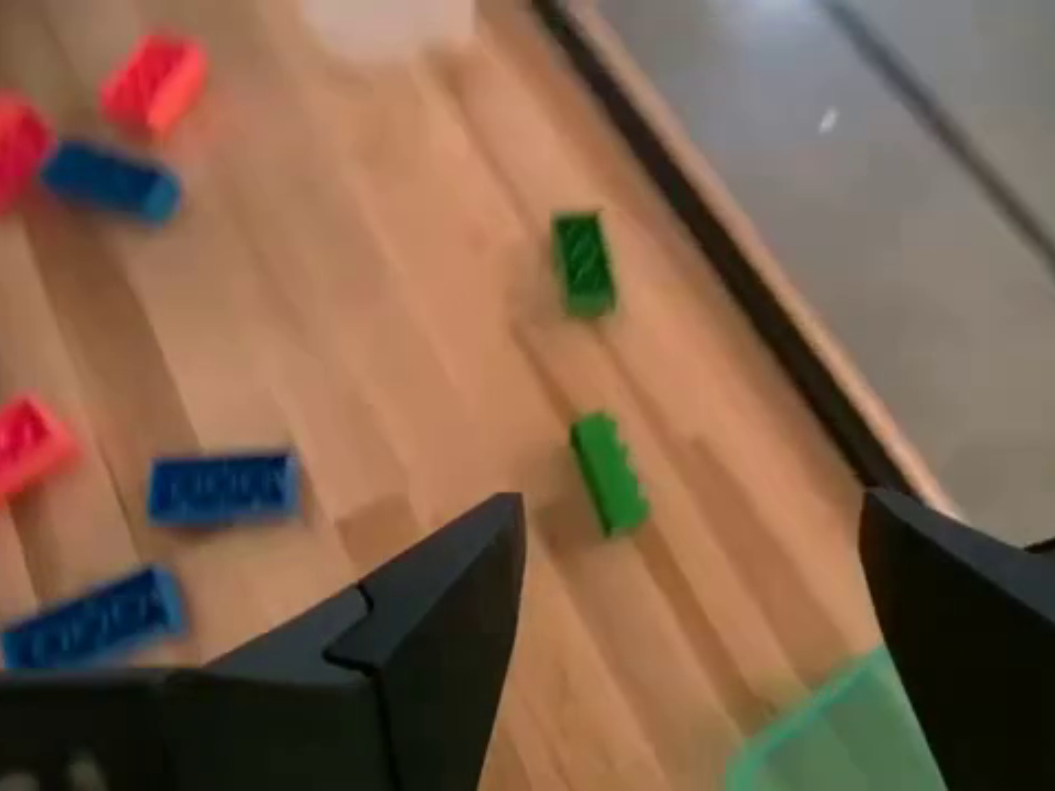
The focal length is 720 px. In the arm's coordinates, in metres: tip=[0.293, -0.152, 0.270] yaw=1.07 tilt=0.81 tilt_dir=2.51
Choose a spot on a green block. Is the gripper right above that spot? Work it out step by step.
Green block: at (603, 453)
Where the gripper would land: (575, 671)
Offset right in the image: about 0.009 m
Offset up in the image: about 0.107 m
Image right, in the arm's axes = (cos(yaw), sin(yaw)) = (cos(1.07), sin(1.07)) = (0.480, 0.877)
Image up, in the arm's axes = (-sin(yaw), cos(yaw)) = (-0.877, 0.480)
Move = offset right * image right + offset up * image up = 0.009 * (0.480, 0.877) + 0.107 * (-0.877, 0.480) = (-0.090, 0.059) m
Target = tip + move = (0.293, -0.152) + (-0.090, 0.059) = (0.203, -0.093) m
Length of the move = sqrt((-0.090)^2 + 0.059^2) = 0.108 m
Lined up (within 0.02 m)? 0.108 >= 0.02, so no
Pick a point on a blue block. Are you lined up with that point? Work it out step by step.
Blue block: at (124, 614)
Where the gripper would land: (575, 671)
Offset right in the image: about -0.211 m
Offset up in the image: about 0.018 m
Image right, in the arm's axes = (cos(yaw), sin(yaw)) = (cos(1.07), sin(1.07)) = (0.480, 0.877)
Image up, in the arm's axes = (-sin(yaw), cos(yaw)) = (-0.877, 0.480)
Move = offset right * image right + offset up * image up = -0.211 * (0.480, 0.877) + 0.018 * (-0.877, 0.480) = (-0.117, -0.176) m
Target = tip + move = (0.293, -0.152) + (-0.117, -0.176) = (0.176, -0.328) m
Length of the move = sqrt((-0.117)^2 + (-0.176)^2) = 0.211 m
Lined up (within 0.02 m)? 0.211 >= 0.02, so no
